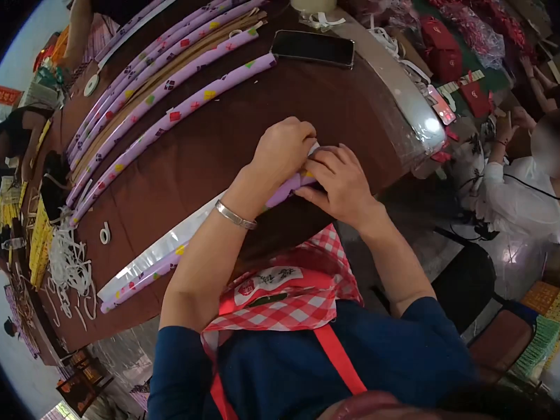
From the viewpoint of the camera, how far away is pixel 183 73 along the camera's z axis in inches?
14.02

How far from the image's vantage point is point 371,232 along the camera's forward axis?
12.08 inches

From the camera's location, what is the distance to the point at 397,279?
309 mm

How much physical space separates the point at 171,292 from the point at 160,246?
185 millimetres

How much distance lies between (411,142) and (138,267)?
0.61 meters

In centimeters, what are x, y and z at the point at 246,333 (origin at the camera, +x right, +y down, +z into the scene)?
(-4.0, 13.9, 21.3)

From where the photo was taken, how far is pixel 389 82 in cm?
32.8

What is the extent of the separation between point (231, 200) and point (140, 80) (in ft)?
1.37

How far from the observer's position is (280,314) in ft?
0.76

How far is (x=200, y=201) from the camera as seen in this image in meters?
0.38

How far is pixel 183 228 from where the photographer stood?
0.38 metres

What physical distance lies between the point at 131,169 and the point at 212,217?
0.31 m

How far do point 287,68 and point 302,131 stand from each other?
0.573 ft

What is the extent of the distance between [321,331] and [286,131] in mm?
258

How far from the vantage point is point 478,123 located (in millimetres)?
545

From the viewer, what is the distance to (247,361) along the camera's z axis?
0.605 ft

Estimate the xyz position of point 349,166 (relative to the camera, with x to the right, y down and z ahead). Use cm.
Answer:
(10.2, -6.5, 30.1)

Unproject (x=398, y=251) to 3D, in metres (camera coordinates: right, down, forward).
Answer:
(0.189, 0.066, 0.304)
